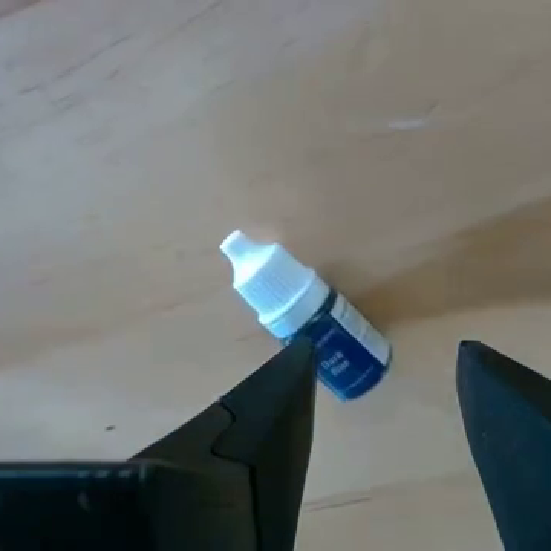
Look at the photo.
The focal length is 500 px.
The gripper should line up with the white-capped bottle near (x=300, y=306). Does that mean moving down or up in the image?

up

As seen in this image, should the gripper go down or up to get clear of the white cap near (x=279, y=285)?

down

Is the white-capped bottle near (x=300, y=306) located left or right of the gripper in the camera view?

left

